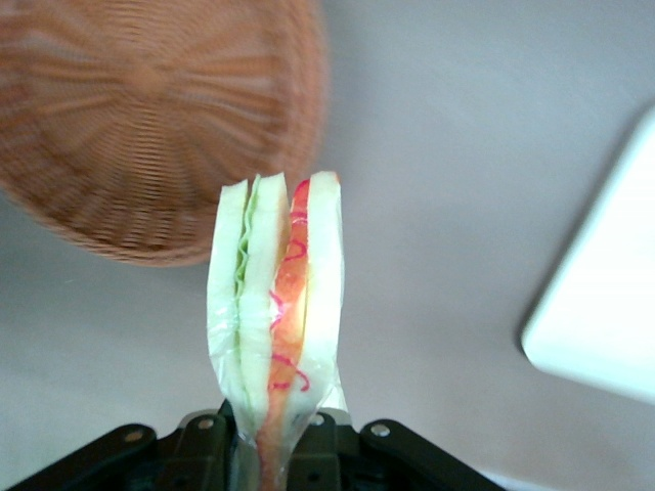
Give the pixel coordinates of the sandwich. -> (274, 306)
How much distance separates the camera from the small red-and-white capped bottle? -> no small red-and-white capped bottle in this image
